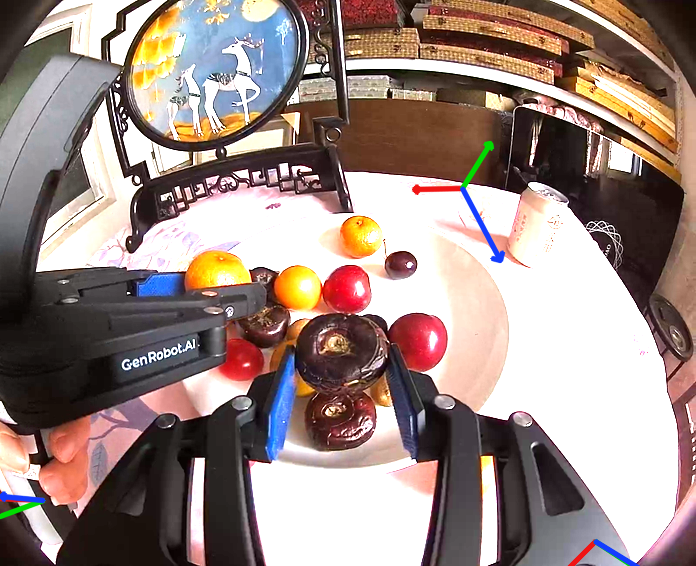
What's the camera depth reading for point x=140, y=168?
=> Around 13.2 inches.
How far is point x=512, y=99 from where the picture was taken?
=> Around 29.0 inches.
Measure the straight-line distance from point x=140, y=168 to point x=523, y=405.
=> Around 23.5 inches.
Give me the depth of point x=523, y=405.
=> Around 5.7 inches.
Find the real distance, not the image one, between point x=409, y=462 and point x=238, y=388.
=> Around 4.7 inches.
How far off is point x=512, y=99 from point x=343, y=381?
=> Around 48.3 inches.
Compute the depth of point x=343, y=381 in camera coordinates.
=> Around 4.0 inches.
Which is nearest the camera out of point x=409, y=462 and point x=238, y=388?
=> Point x=409, y=462.
